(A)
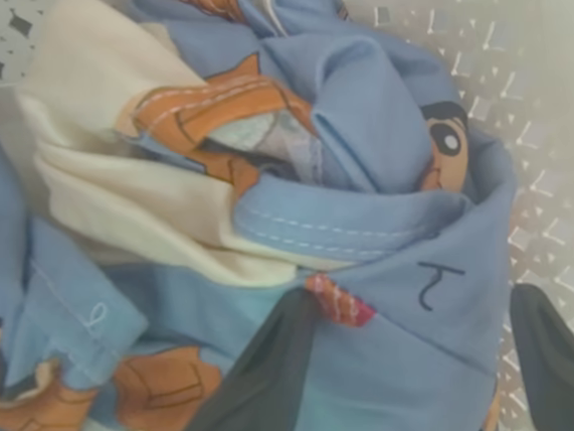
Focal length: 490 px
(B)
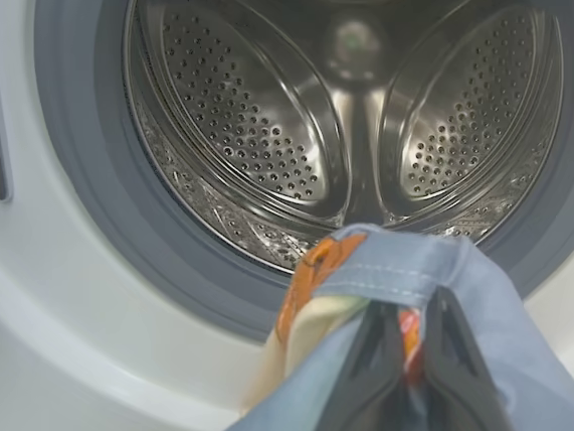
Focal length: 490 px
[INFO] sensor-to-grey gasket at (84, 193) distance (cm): 32
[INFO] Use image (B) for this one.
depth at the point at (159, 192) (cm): 39
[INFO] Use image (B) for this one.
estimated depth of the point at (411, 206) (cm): 69
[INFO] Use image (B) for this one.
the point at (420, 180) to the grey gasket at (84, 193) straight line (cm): 47
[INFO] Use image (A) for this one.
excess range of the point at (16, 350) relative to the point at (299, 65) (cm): 2
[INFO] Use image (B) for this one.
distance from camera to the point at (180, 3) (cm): 63
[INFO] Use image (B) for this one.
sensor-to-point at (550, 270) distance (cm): 31
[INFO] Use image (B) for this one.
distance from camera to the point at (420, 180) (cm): 68
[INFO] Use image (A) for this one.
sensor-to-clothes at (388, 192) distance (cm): 10
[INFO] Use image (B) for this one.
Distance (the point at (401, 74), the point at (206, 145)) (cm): 27
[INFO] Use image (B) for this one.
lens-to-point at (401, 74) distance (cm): 61
